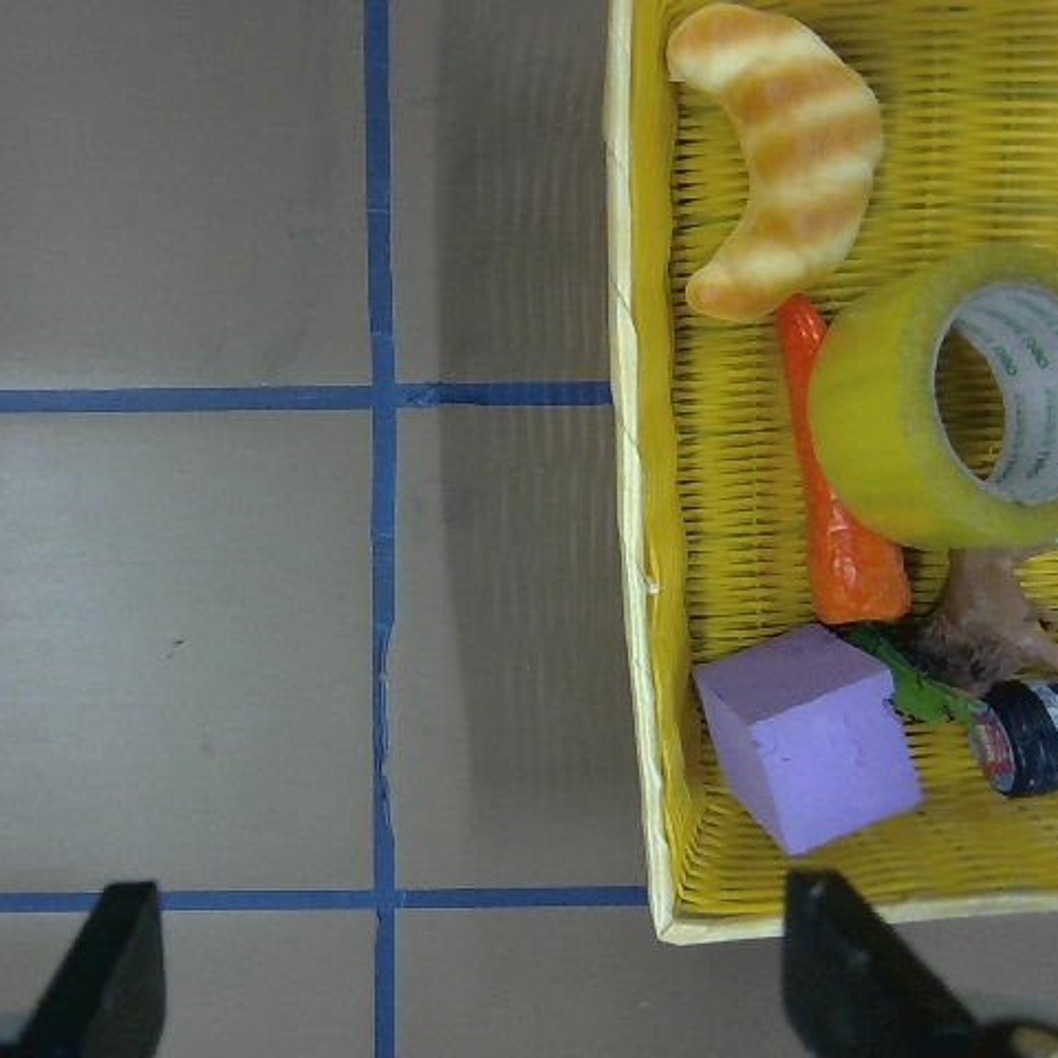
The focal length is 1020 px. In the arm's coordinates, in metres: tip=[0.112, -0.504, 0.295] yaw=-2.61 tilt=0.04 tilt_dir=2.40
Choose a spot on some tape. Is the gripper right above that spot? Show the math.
Tape: pixel (1015, 298)
Spot straight below the gripper: (416, 574)
Offset right in the picture ≈ 0.222 m
Offset up in the picture ≈ 0.107 m
Picture right, in the arm's axes = (cos(yaw), sin(yaw)) = (cos(-2.61), sin(-2.61)) = (-0.862, -0.507)
Picture up, in the arm's axes = (-sin(yaw), cos(yaw)) = (0.507, -0.862)
Move = offset right * picture right + offset up * picture up = 0.222 * (-0.862, -0.507) + 0.107 * (0.507, -0.862) = (-0.137, -0.205) m
New position = tip + move = (0.112, -0.504) + (-0.137, -0.205) = (-0.025, -0.709) m
Length of the move = sqrt((-0.137)^2 + (-0.205)^2) = 0.247 m
Lined up (within 0.02 m)? 0.247 >= 0.02, so no
